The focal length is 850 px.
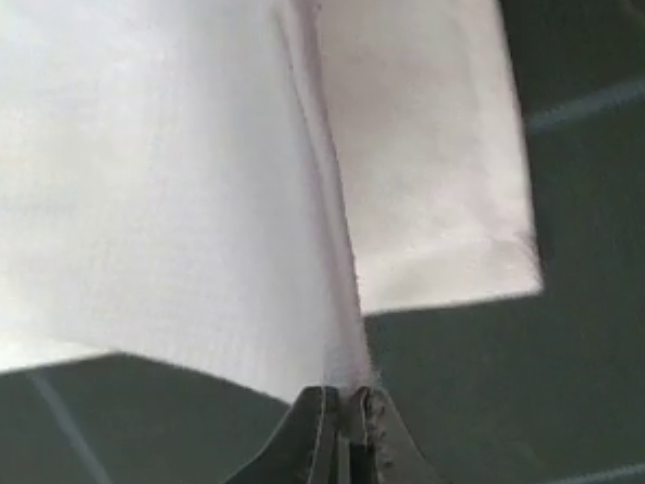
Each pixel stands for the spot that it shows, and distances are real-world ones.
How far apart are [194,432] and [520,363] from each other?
0.11 m

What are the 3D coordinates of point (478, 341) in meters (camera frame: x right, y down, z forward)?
(0.044, 0.028, 0.236)

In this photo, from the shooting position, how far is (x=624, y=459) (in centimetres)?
24.3

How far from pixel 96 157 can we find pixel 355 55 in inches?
3.06

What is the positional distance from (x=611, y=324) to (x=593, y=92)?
6.4 centimetres

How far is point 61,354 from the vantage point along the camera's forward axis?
266mm

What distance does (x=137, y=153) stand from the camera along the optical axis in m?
0.23

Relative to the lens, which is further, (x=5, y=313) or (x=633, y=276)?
(x=5, y=313)

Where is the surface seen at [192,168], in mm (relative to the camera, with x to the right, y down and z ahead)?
(-34, -19, 228)

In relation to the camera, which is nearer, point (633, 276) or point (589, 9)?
point (589, 9)

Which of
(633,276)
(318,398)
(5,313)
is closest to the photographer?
(318,398)

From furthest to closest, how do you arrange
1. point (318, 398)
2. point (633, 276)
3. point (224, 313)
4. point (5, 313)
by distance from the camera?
point (5, 313) > point (224, 313) > point (633, 276) > point (318, 398)

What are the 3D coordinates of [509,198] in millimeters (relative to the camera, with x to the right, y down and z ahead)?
(48, -11, 216)

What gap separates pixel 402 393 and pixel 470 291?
0.133ft

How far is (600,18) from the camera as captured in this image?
19.5 cm

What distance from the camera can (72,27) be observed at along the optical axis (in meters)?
0.23

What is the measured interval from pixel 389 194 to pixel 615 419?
94mm

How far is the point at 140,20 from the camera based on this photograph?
0.723 feet

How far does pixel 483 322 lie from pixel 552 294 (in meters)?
0.02

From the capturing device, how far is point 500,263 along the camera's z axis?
0.734 feet

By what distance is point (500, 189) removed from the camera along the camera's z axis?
21.6 centimetres

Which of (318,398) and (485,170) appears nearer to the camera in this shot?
(318,398)

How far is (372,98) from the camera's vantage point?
0.21 m
